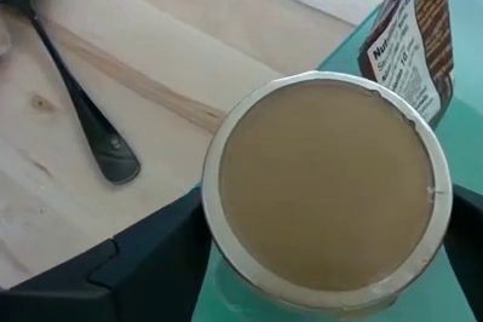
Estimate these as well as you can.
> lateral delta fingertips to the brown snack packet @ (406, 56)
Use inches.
right: 1.1
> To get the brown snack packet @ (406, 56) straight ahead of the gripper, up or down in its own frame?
up
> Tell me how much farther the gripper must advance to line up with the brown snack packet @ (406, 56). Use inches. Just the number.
1.7
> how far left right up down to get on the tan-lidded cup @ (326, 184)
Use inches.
left: 0.2, then up: 0.6
